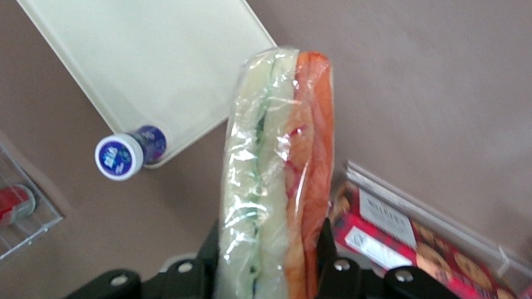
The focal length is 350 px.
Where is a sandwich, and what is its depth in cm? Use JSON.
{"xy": [272, 186], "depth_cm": 14.5}
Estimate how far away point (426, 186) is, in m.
0.47
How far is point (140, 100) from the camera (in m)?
0.50
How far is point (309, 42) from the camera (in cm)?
45.7
